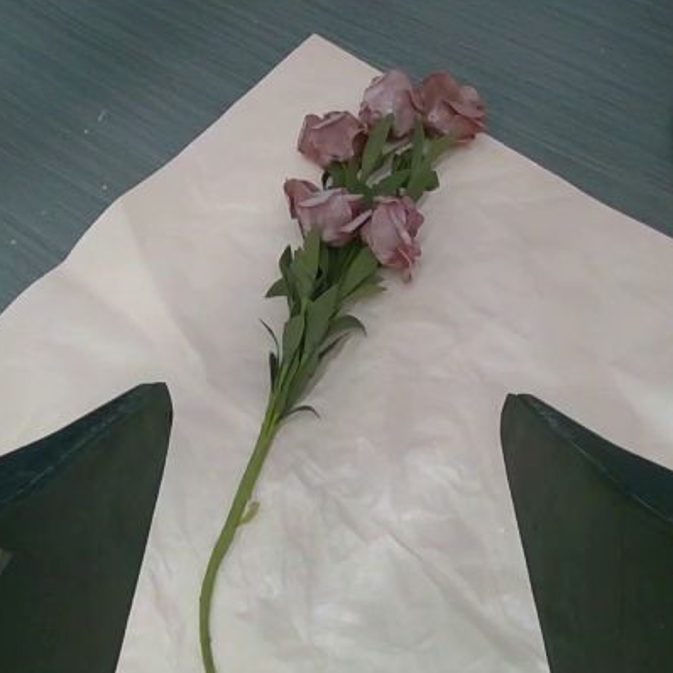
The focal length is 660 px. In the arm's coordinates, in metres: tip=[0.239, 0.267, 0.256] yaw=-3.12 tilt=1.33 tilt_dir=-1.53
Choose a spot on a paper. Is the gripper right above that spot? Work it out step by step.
Paper: at (372, 602)
Going straight down, the gripper lands at: (367, 554)
Offset right in the picture ≈ 0.003 m
Offset up in the picture ≈ -0.024 m
Picture right, in the arm's axes = (cos(yaw), sin(yaw)) = (cos(-3.12), sin(-3.12)) = (-1.000, -0.022)
Picture up, in the arm's axes = (-sin(yaw), cos(yaw)) = (0.022, -1.000)
Move = offset right · picture right + offset up · picture up = 0.003 · (-1.000, -0.022) + (-0.024) · (0.022, -1.000) = (-0.004, 0.024) m
New position = tip + move = (0.239, 0.267) + (-0.004, 0.024) = (0.235, 0.291) m
Length of the move = √((-0.004)² + 0.024²) = 0.024 m
Lined up (within 0.02 m)? 0.024 ≥ 0.02, so no
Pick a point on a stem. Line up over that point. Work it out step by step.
Stem: at (271, 423)
Going straight down, the gripper lands at: (367, 554)
Offset right in the picture ≈ -0.053 m
Offset up in the picture ≈ 0.070 m
Picture right, in the arm's axes = (cos(yaw), sin(yaw)) = (cos(-3.12), sin(-3.12)) = (-1.000, -0.022)
Picture up, in the arm's axes = (-sin(yaw), cos(yaw)) = (0.022, -1.000)
Move = offset right · picture right + offset up · picture up = -0.053 · (-1.000, -0.022) + 0.070 · (0.022, -1.000) = (0.055, -0.069) m
New position = tip + move = (0.239, 0.267) + (0.055, -0.069) = (0.294, 0.198) m
Length of the move = √(0.055² + (-0.069)²) = 0.088 m
Lined up before moving (within 0.02 m)? 0.088 ≥ 0.02, so no
